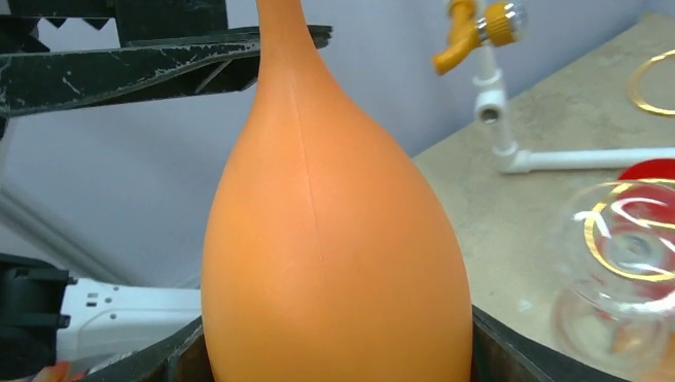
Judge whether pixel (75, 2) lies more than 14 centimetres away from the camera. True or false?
true
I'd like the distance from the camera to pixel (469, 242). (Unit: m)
Maybe 0.620 metres.
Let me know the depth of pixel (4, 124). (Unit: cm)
26.7 centimetres or so.
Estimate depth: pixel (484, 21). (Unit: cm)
Somewhere near 40.9 centimetres.
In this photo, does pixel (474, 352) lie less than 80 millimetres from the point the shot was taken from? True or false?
false
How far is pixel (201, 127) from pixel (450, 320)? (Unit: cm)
Just about 61.4 centimetres.
